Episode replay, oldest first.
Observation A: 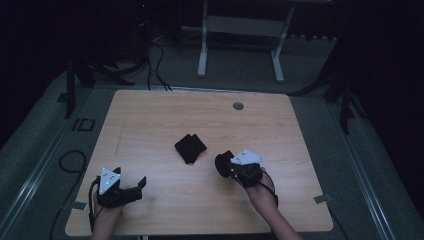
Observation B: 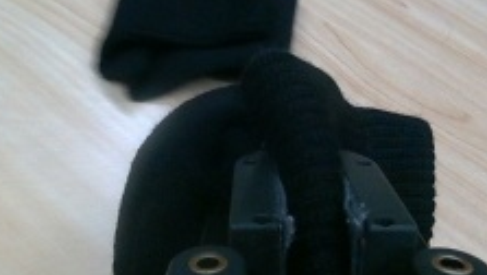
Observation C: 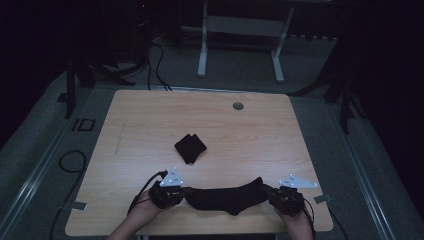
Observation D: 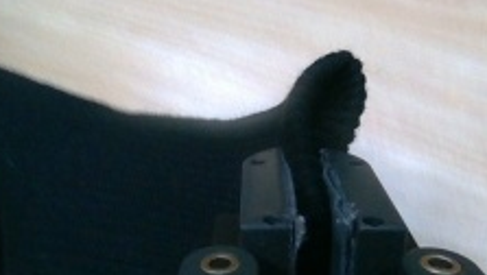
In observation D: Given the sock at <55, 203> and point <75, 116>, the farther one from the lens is point <75, 116>.
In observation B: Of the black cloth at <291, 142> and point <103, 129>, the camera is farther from point <103, 129>.
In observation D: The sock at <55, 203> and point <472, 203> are 135 millimetres apart.
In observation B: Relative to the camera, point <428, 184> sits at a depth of 117 millimetres.
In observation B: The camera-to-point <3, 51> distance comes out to 238 millimetres.
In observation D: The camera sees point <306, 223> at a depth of 85 millimetres.
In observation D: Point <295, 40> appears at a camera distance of 215 millimetres.
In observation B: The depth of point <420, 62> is 275 millimetres.
